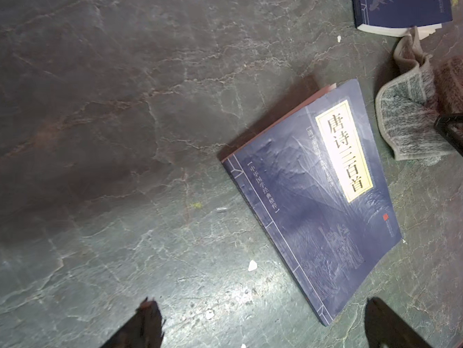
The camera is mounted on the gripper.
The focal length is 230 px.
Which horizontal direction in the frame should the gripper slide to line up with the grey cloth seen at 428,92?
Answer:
right
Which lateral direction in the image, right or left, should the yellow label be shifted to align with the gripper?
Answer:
left
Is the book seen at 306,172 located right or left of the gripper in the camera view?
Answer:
right
